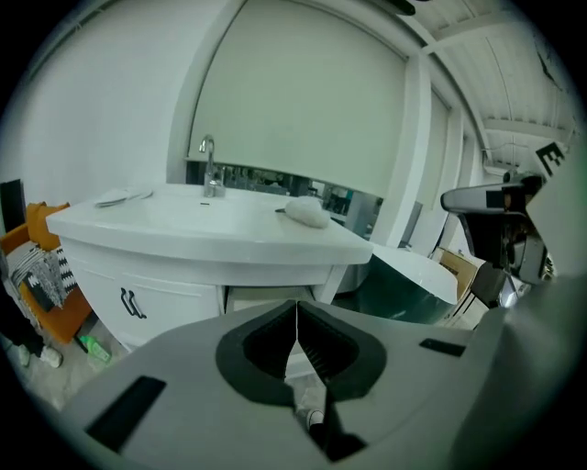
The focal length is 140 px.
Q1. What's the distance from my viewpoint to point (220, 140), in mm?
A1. Roughly 666 millimetres from the viewpoint.

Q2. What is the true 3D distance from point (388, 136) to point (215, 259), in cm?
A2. ~141.3 centimetres

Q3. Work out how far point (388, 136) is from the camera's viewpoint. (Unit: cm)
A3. 87.7 centimetres, roughly.

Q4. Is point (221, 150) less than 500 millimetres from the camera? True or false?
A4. False

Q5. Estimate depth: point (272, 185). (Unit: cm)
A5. The camera is 135.6 centimetres from point (272, 185).

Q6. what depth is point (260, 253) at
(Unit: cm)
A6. 25.0 centimetres from the camera.

